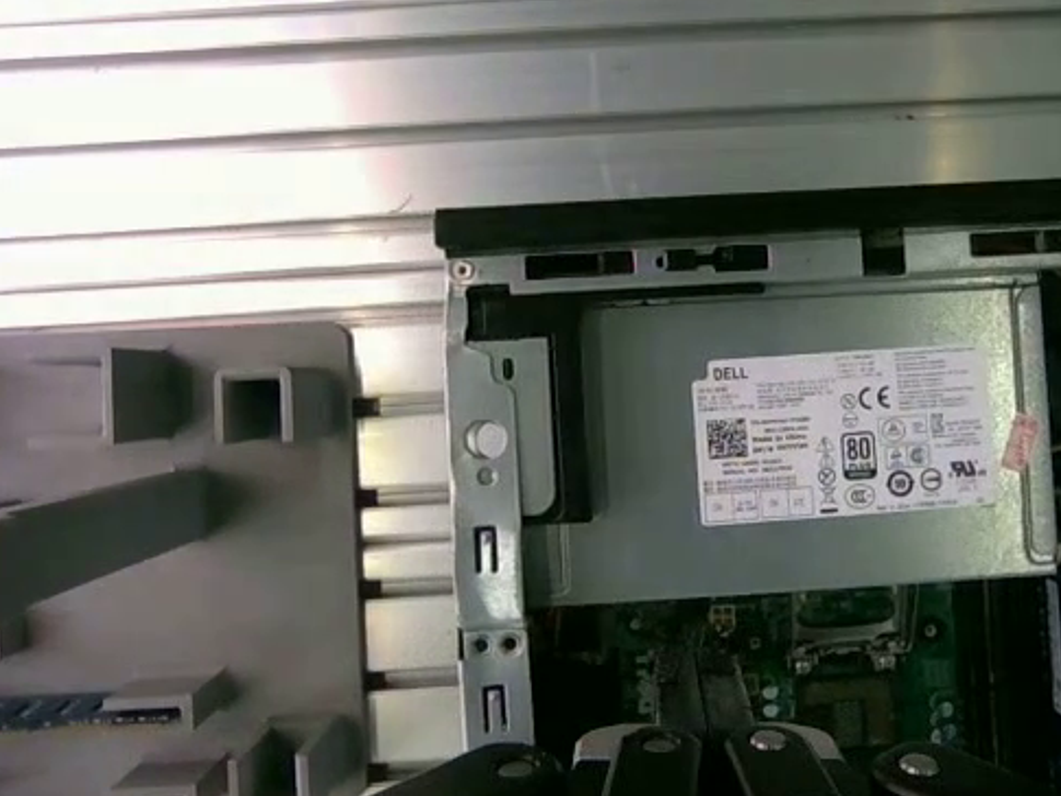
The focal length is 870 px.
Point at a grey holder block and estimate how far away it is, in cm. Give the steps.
Location: (278, 403)
Opposite edges: (215, 405), (331, 405)
Size in pixels = 331 - 215 = 116 px
True size: about 4.6 cm
Distance = focal length * true size / size in pixels = 870 * 4.6 / 116 = 34.5 cm
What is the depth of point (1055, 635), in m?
0.345
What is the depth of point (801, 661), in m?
0.362
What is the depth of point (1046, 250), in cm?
21.9
